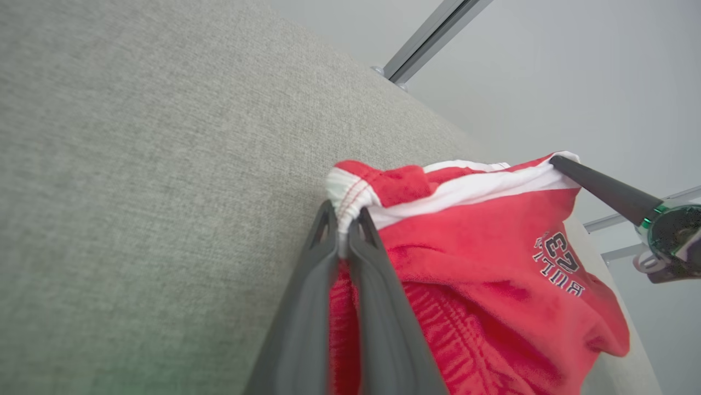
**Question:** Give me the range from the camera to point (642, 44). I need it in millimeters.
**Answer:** It's 484 millimeters away.

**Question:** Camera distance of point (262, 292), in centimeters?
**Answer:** Close to 10.2 centimeters.

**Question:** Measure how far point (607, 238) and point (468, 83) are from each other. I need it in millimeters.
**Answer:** ~993 millimeters

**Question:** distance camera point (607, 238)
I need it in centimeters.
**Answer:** I'd estimate 103.6 centimeters.

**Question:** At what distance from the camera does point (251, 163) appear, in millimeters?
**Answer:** 124 millimeters or so.

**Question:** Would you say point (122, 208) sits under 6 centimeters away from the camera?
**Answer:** no

